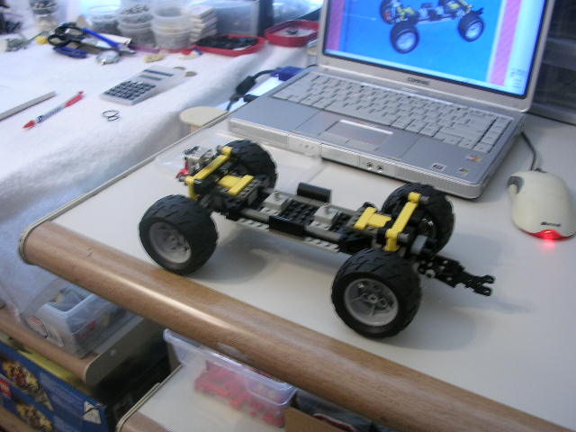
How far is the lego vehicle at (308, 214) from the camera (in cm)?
57.7
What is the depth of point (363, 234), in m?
0.535
